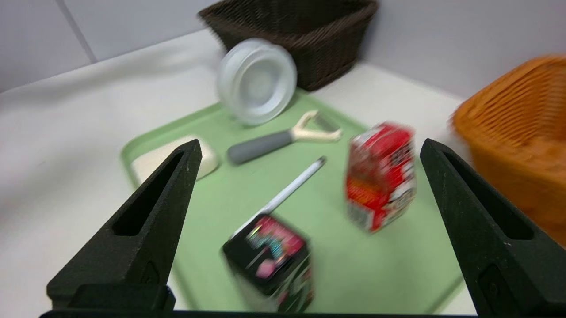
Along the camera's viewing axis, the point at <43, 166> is 38.3 centimeters out.
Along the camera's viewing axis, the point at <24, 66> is 59.4 centimeters out.
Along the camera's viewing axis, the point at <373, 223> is 25.1 centimeters out.
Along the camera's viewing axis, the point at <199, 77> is 55.0 centimeters out.
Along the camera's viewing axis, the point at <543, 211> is 22.6 centimeters out.
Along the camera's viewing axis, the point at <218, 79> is 34.9 centimeters out.
